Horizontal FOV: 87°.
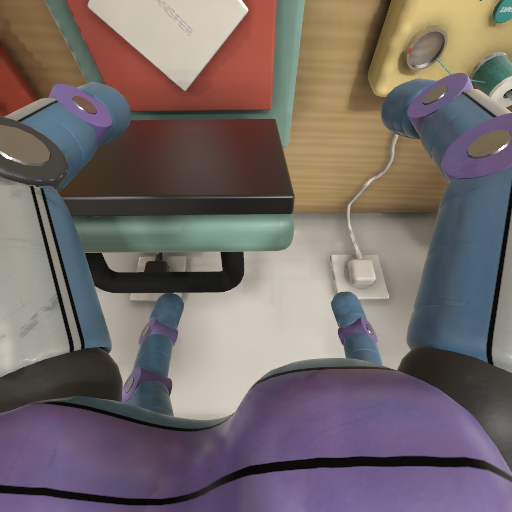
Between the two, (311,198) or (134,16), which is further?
(311,198)

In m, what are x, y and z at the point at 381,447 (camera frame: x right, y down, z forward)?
(0.012, 0.018, 0.025)

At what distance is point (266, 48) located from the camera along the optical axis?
243 millimetres

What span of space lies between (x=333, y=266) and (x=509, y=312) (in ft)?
1.394

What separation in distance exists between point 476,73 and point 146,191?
337mm

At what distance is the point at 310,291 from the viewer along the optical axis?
449 millimetres

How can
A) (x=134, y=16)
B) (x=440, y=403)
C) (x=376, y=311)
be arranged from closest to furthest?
(x=440, y=403) → (x=134, y=16) → (x=376, y=311)

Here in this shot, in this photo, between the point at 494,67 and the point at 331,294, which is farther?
the point at 331,294

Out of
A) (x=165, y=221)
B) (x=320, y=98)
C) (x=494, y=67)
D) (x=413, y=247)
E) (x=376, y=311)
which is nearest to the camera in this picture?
(x=165, y=221)

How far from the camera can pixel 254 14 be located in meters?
0.222

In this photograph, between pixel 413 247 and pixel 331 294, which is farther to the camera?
pixel 413 247

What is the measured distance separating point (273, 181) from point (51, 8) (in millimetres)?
258

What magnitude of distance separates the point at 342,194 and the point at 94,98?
17.38 inches

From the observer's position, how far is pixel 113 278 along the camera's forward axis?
197 millimetres

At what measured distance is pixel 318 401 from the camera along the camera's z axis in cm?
2.9

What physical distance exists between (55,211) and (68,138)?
0.033 meters

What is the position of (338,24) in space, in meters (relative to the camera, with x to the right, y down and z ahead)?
(0.084, -0.235, 0.272)

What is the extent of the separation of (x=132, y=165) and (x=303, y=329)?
337 millimetres

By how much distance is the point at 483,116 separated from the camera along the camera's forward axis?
0.076m

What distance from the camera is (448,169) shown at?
0.241ft

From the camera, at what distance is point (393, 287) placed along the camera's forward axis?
452 mm

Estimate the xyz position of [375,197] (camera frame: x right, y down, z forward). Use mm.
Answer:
(220, -108, 492)

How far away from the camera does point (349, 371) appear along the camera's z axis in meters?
0.034
